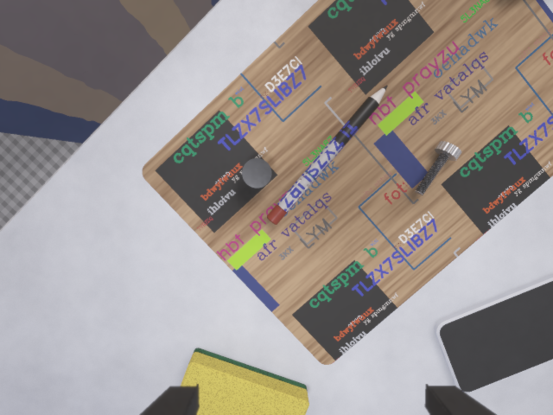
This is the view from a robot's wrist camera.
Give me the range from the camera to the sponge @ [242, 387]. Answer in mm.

282 mm

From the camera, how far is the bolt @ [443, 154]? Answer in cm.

27.6 cm

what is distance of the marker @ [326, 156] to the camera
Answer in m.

0.275 m

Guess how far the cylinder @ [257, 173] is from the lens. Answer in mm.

260 mm

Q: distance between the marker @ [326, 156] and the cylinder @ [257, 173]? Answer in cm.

6.0 cm

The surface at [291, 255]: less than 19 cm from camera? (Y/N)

N

